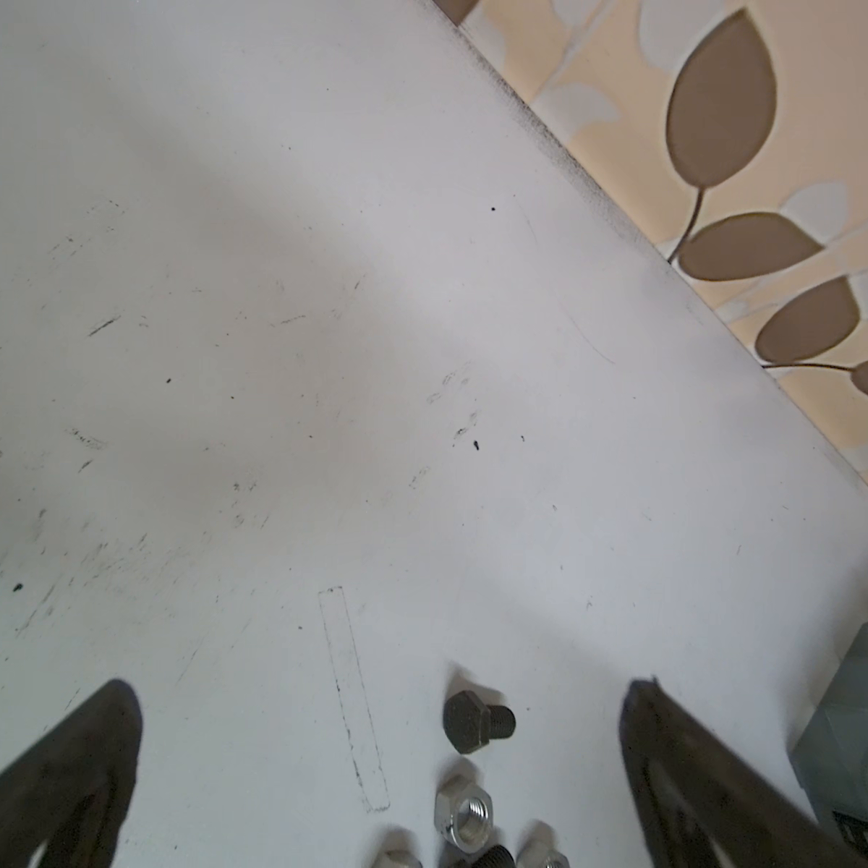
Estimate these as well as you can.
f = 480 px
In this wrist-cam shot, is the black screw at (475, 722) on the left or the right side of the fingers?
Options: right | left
right
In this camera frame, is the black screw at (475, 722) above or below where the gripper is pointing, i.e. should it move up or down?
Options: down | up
down
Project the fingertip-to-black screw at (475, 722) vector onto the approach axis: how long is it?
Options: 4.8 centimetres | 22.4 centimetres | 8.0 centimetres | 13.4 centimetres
8.0 centimetres
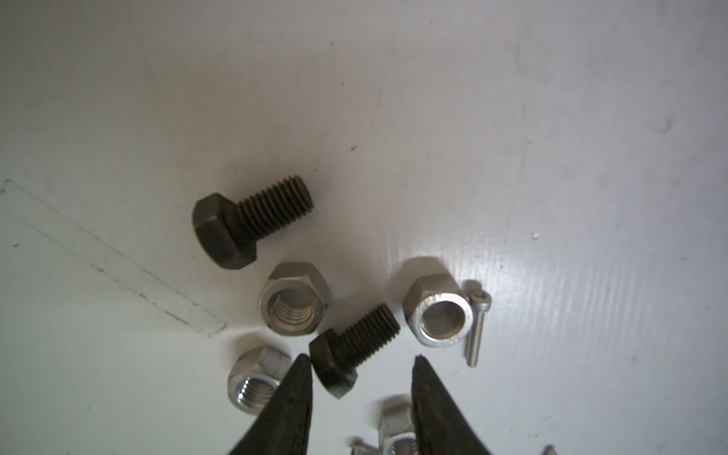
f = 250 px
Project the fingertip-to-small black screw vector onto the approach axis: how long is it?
0.5 centimetres
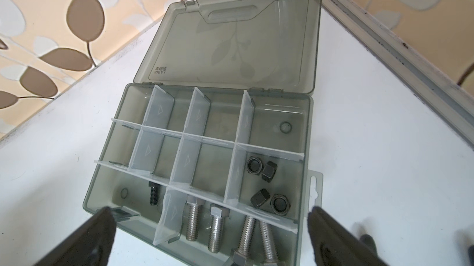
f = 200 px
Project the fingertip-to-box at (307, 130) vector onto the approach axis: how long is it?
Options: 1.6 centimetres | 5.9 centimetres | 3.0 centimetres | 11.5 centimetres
11.5 centimetres
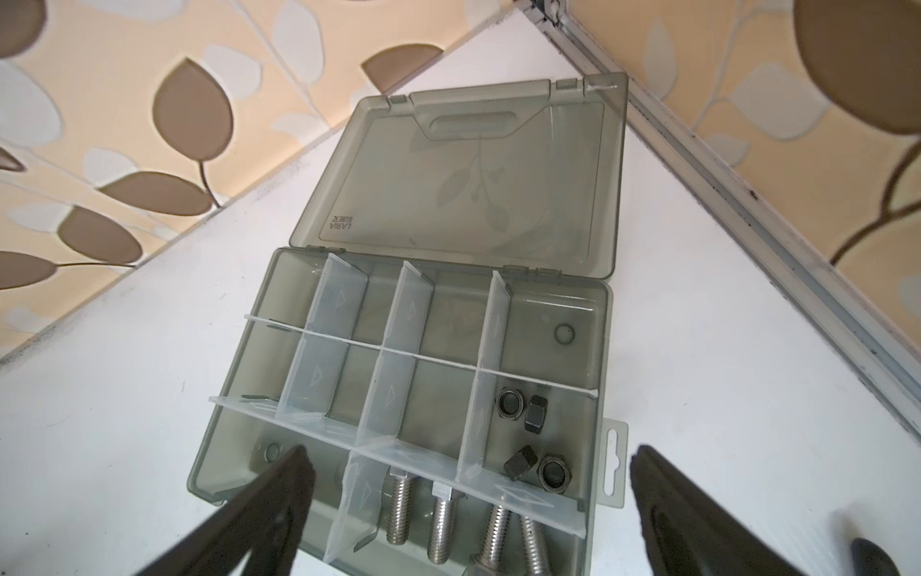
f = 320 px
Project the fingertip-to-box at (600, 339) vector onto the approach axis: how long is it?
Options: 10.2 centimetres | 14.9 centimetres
10.2 centimetres
